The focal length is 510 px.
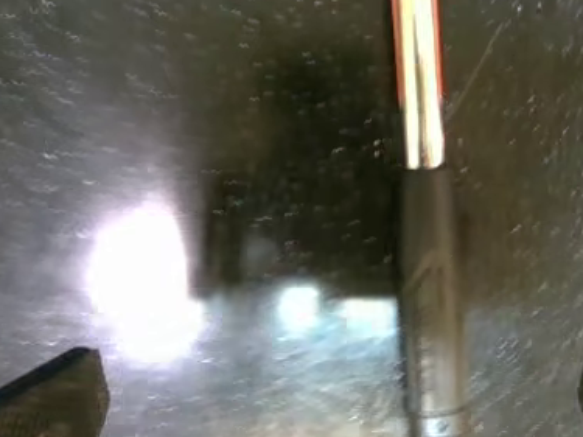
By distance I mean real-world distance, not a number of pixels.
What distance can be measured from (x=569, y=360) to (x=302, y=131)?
0.115 m

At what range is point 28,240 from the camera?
0.148 metres

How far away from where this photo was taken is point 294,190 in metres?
0.143

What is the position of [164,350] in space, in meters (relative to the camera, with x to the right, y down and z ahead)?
(-0.037, 0.039, 0.155)

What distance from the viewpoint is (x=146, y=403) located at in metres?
0.160

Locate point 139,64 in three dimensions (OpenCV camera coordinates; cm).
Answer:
(-3.9, -4.0, 13.6)

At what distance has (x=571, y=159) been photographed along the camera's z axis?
0.144 metres

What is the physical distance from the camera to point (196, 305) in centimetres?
15.1

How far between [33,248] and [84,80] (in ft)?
0.160

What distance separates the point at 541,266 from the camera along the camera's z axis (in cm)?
15.2

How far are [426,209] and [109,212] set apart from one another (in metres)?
0.088

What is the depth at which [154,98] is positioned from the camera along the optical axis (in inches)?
5.43

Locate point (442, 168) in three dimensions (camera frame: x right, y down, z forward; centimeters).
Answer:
(4.3, -1.4, 14.1)

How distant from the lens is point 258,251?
0.147 m

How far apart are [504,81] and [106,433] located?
158mm

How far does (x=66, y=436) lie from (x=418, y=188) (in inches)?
3.94

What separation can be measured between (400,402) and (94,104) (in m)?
0.124

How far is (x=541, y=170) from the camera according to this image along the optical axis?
0.145 meters
